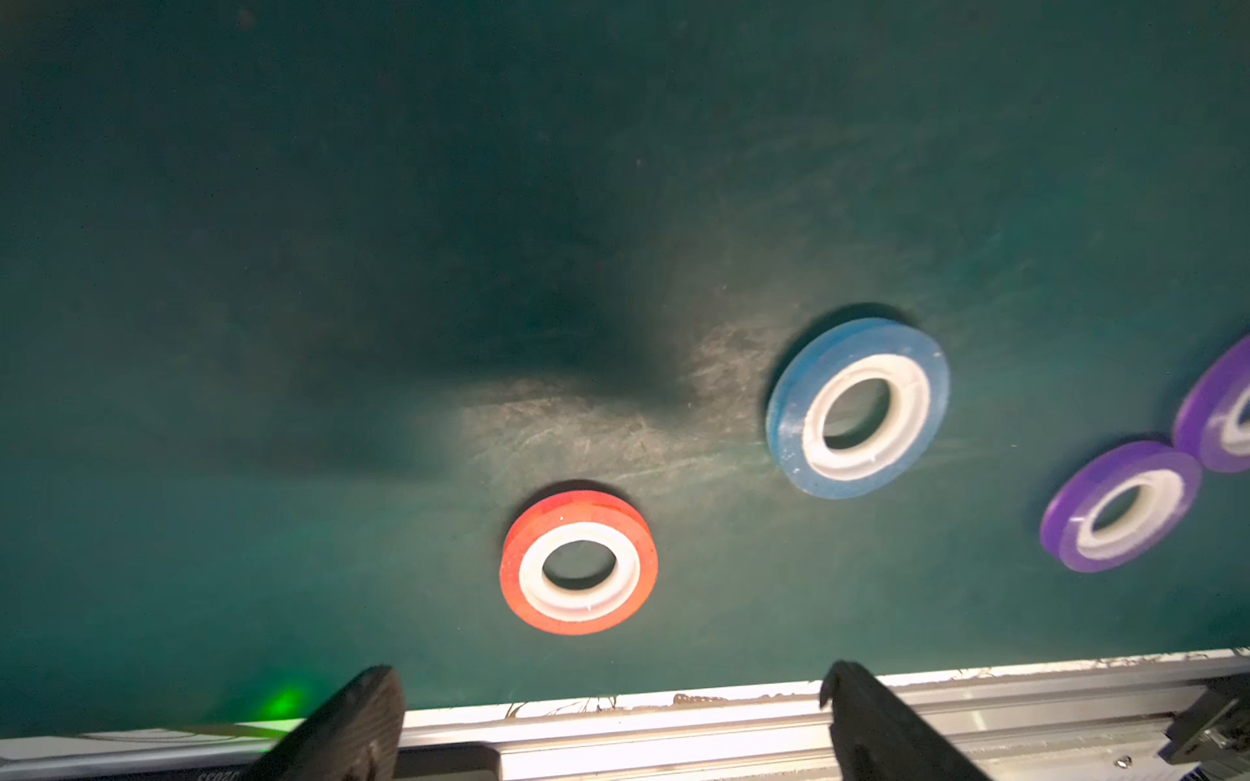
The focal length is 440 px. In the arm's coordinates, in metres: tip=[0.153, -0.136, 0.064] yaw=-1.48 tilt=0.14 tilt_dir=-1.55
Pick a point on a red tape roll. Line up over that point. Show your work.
Red tape roll: pixel (570, 516)
Going straight down, the gripper lands at: (596, 507)
Offset right in the picture ~ -0.008 m
Offset up in the picture ~ -0.002 m
Picture right, in the arm's axes = (cos(yaw), sin(yaw)) = (cos(-1.48), sin(-1.48)) = (0.091, -0.996)
Picture up, in the arm's axes = (-sin(yaw), cos(yaw)) = (0.996, 0.091)
Move = offset right * picture right + offset up * picture up = -0.008 * (0.091, -0.996) + (-0.002) * (0.996, 0.091) = (-0.003, 0.008) m
Target = tip + move = (0.153, -0.136) + (-0.003, 0.008) = (0.150, -0.128) m
Distance to move = sqrt((-0.003)**2 + 0.008**2) = 0.009 m
Lined up to begin with (within 0.02 m)? 0.009 < 0.02, so yes
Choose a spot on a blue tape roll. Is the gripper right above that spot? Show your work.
Blue tape roll: pixel (870, 348)
Going straight down, the gripper lands at: (596, 507)
Offset right in the picture ~ 0.079 m
Offset up in the picture ~ 0.046 m
Picture right, in the arm's axes = (cos(yaw), sin(yaw)) = (cos(-1.48), sin(-1.48)) = (0.091, -0.996)
Picture up, in the arm's axes = (-sin(yaw), cos(yaw)) = (0.996, 0.091)
Move = offset right * picture right + offset up * picture up = 0.079 * (0.091, -0.996) + 0.046 * (0.996, 0.091) = (0.053, -0.074) m
Target = tip + move = (0.153, -0.136) + (0.053, -0.074) = (0.206, -0.210) m
Distance to move = sqrt(0.053**2 + (-0.074)**2) = 0.091 m
Lined up (within 0.02 m)? 0.091 >= 0.02, so no
